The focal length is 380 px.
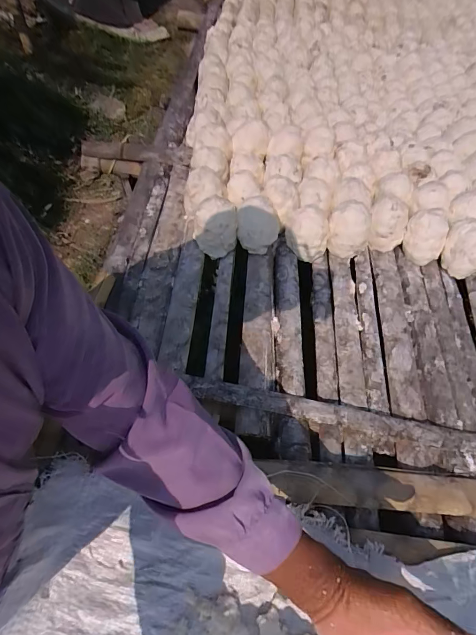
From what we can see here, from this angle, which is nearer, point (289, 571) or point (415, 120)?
point (289, 571)

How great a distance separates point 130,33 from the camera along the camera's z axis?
230.9 centimetres

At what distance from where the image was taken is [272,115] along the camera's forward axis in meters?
0.852

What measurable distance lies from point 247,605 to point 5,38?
2.687 meters

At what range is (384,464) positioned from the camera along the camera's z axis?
0.544m

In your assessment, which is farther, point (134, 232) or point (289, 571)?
point (134, 232)

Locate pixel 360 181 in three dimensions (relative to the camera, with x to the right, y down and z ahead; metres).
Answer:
(0.252, -0.280, 0.772)

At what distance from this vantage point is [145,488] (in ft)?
1.121

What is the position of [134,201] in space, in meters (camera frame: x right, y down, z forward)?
(-0.217, -0.245, 0.790)

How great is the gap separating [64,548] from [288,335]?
440 mm

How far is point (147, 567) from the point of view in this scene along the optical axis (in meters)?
0.454

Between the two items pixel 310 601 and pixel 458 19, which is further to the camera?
pixel 458 19

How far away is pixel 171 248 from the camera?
0.738 meters

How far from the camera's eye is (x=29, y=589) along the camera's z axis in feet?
1.368

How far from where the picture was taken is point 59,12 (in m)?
2.106

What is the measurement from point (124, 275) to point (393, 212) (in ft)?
1.720

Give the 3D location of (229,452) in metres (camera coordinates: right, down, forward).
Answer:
(-0.008, 0.128, 0.357)

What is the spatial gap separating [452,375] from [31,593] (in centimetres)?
67.4

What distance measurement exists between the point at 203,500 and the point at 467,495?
1.285 ft

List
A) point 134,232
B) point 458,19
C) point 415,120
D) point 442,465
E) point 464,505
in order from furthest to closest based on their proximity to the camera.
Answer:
1. point 458,19
2. point 415,120
3. point 134,232
4. point 442,465
5. point 464,505

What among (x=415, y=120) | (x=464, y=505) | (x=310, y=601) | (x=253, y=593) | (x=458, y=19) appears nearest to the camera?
(x=310, y=601)

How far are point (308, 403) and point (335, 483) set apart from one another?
11.8 centimetres

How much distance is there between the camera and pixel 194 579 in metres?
0.448
